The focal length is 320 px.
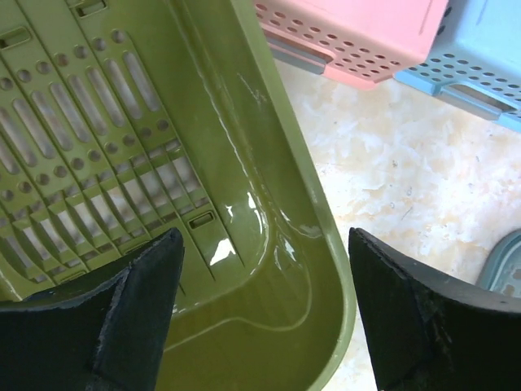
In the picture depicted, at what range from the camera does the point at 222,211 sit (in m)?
0.299

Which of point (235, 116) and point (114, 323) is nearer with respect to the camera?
point (114, 323)

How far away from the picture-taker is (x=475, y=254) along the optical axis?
389 mm

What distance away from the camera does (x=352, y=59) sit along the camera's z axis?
271 millimetres

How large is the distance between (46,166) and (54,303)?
246mm

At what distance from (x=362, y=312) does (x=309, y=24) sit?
8.04 inches

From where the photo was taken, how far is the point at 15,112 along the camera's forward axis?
0.256 m

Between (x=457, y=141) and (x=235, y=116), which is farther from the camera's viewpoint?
(x=457, y=141)

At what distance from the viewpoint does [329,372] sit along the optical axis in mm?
179

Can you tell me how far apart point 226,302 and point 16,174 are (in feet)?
0.686

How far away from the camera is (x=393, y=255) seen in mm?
106

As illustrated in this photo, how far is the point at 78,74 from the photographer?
10.23 inches

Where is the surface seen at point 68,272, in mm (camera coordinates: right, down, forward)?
(-177, 69, 284)

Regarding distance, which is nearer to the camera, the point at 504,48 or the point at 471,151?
the point at 504,48

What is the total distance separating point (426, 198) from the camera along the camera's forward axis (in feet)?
1.184

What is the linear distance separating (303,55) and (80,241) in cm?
26.3

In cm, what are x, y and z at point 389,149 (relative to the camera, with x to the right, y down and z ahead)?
(13.4, -5.0, 34.1)
